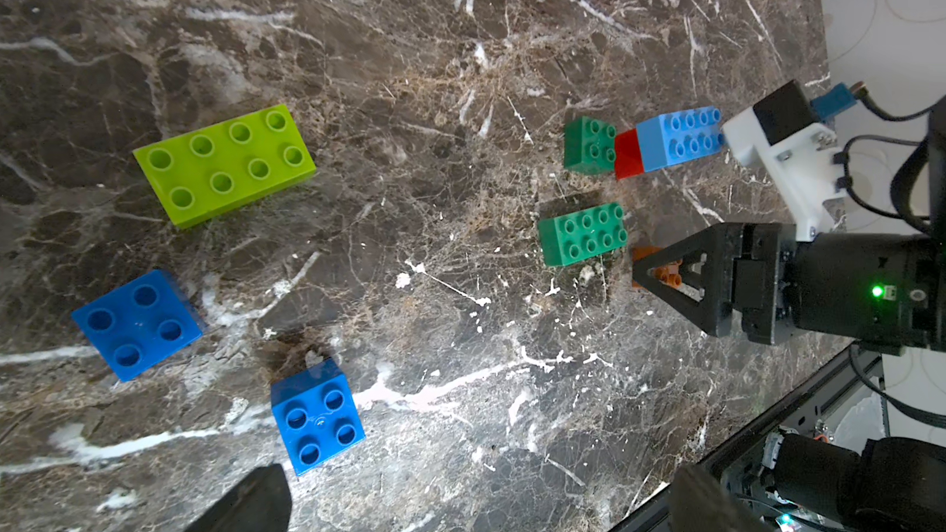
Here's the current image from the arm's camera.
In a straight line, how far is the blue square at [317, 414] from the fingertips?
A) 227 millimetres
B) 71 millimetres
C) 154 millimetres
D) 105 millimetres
D) 105 millimetres
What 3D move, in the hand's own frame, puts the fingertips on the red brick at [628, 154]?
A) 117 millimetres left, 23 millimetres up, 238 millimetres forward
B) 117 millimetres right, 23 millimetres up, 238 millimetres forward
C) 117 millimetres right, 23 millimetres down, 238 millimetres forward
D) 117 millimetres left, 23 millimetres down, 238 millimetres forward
B) 117 millimetres right, 23 millimetres up, 238 millimetres forward
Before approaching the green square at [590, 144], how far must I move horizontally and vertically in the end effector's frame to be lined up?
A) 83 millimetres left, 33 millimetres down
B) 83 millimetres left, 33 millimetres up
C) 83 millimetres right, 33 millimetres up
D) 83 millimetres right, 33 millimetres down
C) 83 millimetres right, 33 millimetres up
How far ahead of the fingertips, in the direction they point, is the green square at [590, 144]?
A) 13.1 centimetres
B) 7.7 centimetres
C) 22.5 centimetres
C) 22.5 centimetres
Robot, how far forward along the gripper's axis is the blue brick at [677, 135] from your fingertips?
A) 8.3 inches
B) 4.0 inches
A) 8.3 inches
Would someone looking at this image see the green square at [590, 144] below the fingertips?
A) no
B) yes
A) no
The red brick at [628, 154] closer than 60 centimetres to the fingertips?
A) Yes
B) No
A) Yes
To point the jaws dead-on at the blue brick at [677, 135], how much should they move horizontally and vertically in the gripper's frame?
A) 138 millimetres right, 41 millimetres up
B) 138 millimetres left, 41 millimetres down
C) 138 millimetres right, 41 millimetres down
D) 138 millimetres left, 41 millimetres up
A) 138 millimetres right, 41 millimetres up
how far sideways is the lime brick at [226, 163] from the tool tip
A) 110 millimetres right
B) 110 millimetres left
B) 110 millimetres left
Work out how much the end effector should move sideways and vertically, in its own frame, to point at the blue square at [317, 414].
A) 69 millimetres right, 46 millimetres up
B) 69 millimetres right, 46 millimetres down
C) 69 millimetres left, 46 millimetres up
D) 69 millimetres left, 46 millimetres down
D) 69 millimetres left, 46 millimetres down
